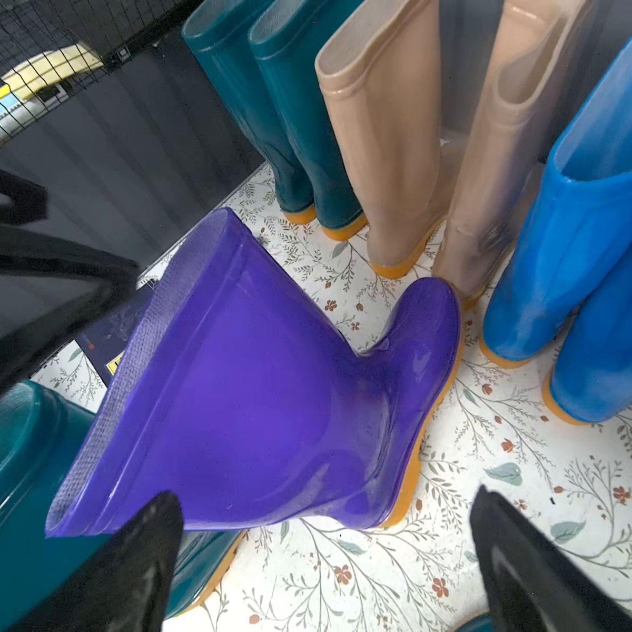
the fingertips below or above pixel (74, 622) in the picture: Above.
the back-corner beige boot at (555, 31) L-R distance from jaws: Right 14 centimetres.
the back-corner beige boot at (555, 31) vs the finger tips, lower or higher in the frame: Higher.
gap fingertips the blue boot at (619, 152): 20 centimetres.
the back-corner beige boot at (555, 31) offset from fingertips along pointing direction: 21 centimetres.
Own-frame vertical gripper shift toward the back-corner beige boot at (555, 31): Up.
